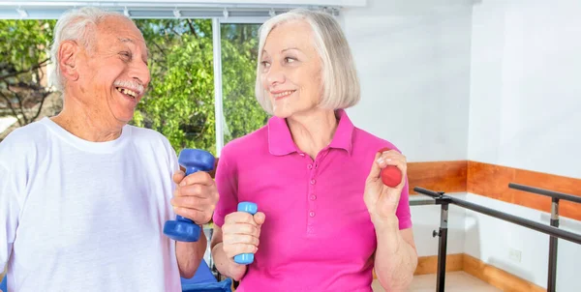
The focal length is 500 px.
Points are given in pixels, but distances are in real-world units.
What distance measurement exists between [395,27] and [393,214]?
3079mm

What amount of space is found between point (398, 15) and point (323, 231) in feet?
10.2

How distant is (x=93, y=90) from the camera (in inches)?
43.1

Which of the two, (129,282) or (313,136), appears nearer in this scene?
(129,282)

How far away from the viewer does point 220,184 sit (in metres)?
1.35

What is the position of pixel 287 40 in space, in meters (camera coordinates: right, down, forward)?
(-0.01, -0.27, 1.29)

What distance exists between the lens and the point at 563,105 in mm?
3400

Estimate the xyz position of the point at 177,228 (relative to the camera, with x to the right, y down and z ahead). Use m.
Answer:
(-0.24, 0.17, 1.05)

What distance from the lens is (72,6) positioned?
11.0ft

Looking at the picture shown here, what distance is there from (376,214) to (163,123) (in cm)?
301

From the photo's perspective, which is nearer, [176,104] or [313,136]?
[313,136]

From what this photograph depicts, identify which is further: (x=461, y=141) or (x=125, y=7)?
(x=461, y=141)

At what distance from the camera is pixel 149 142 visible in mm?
1218

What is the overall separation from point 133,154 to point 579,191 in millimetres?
3102

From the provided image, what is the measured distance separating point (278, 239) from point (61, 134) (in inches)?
22.4

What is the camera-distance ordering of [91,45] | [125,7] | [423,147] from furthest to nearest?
[423,147], [125,7], [91,45]

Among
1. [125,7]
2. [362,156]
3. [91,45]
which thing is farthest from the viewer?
[125,7]

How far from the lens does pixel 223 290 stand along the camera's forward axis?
2066 millimetres

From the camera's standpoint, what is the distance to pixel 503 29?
397cm

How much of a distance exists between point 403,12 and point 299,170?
308 centimetres

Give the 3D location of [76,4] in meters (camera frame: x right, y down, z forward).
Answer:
(-1.41, -0.94, 3.30)

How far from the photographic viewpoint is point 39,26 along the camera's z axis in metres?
3.63

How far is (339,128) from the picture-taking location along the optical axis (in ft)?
4.52
